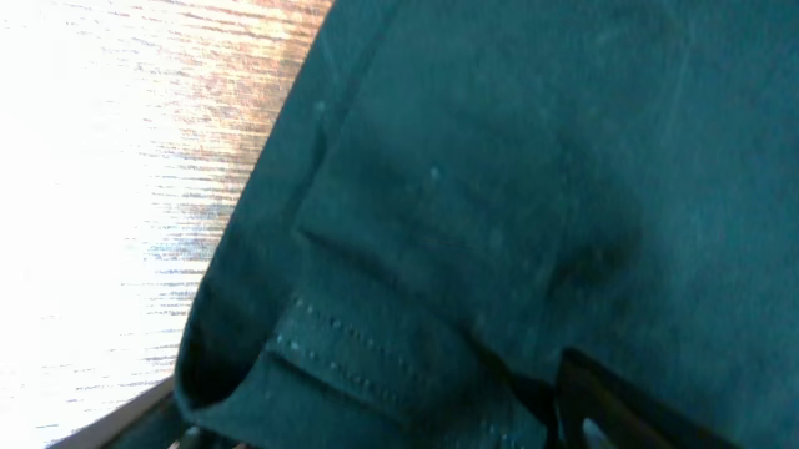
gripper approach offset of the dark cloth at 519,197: 3.6 cm
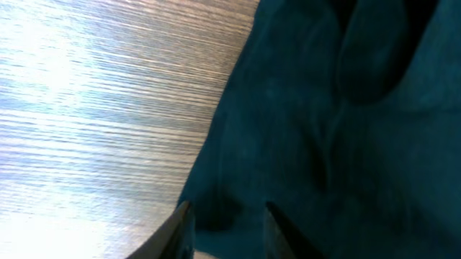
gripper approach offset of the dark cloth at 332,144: 5.4 cm
